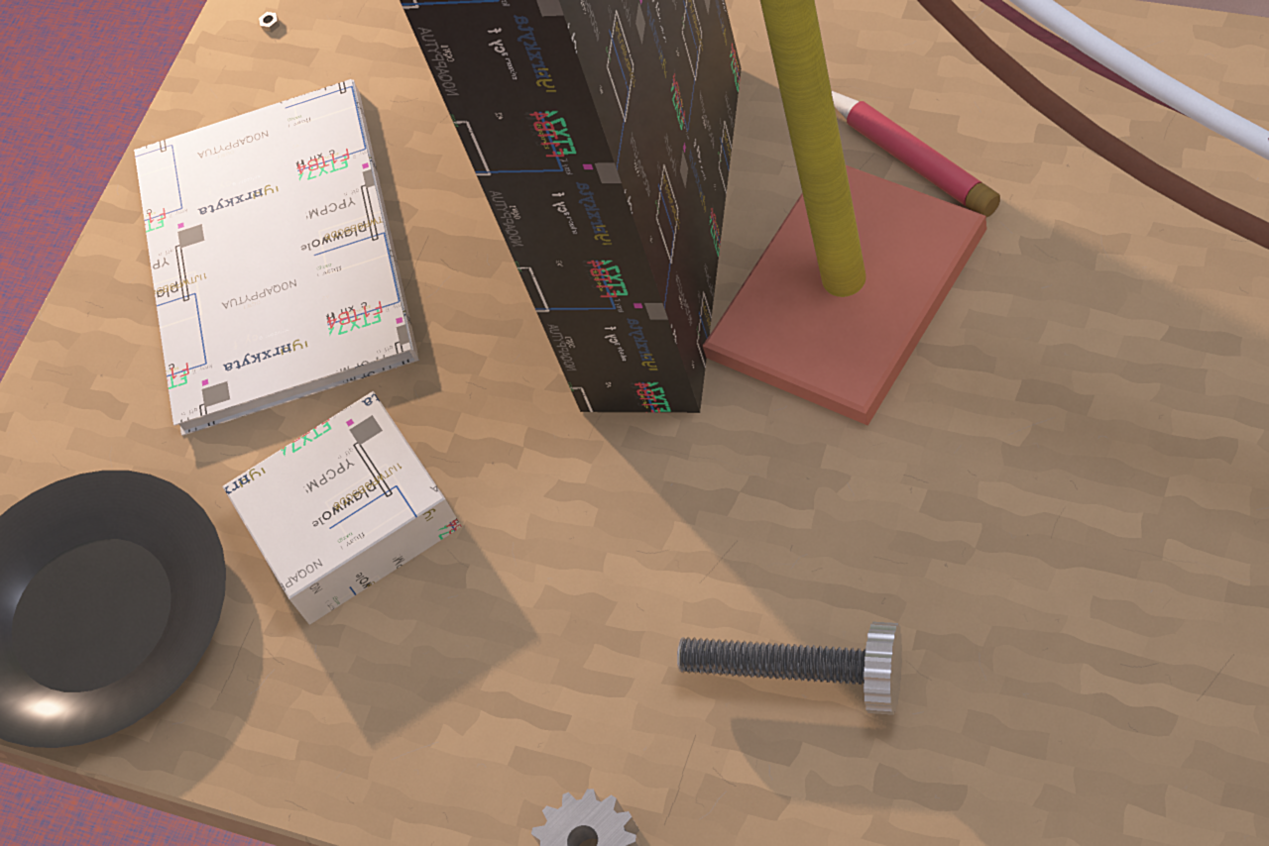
Depth estimate for the book at 272,258, please.
approximately 107.2 centimetres
Estimate how far from the lens the plate at 102,604 is.
approximately 99.7 centimetres
Need to know how much deeper point 191,16 is than the nut at 267,19.
approximately 109.0 centimetres
What's the distance from my viewpoint to point 52,647?
approximately 99.0 centimetres
Is the box at 341,507 farther from the camera than point 110,147, or is it the other way around?
point 110,147
